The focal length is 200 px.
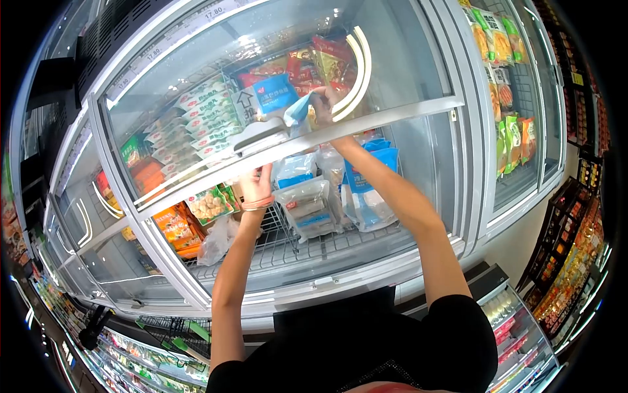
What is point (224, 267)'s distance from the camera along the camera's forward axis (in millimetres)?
339

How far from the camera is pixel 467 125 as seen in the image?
0.265m

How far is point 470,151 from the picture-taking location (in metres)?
0.285

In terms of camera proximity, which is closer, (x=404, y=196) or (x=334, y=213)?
(x=404, y=196)

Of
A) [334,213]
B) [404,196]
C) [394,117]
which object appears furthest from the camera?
[334,213]

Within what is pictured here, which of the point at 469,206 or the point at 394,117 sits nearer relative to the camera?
the point at 394,117

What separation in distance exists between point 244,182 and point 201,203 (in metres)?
0.468

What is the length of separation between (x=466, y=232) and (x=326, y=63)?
0.609m

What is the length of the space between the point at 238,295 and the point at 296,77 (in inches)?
24.78

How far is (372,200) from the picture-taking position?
0.545 metres

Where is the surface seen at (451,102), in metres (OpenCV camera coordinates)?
(0.235, -0.155, 0.247)

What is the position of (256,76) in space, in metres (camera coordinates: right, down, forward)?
(-0.178, -0.396, 0.565)

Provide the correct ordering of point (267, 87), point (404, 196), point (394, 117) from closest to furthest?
1. point (394, 117)
2. point (404, 196)
3. point (267, 87)

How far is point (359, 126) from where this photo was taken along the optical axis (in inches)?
10.36

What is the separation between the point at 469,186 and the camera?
318 mm

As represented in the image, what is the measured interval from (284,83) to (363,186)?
39.0 cm

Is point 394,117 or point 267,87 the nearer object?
point 394,117

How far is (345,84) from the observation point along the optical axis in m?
0.552

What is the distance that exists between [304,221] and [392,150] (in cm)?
36.9

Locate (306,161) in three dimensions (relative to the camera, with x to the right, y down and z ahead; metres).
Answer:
(-0.013, -0.115, 0.665)

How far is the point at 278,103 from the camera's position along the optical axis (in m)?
0.577

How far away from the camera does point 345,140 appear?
1.128 ft

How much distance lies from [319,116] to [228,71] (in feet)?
1.394
